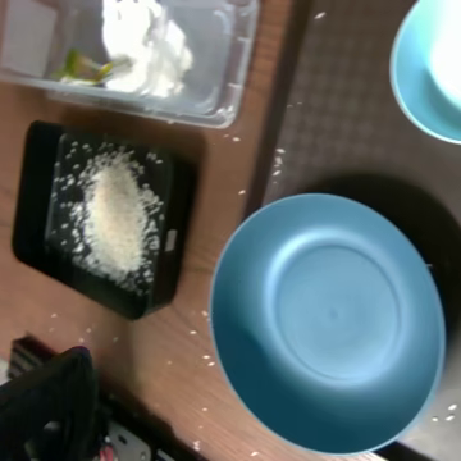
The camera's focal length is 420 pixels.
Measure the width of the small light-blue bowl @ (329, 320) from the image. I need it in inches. ~7.9 inches
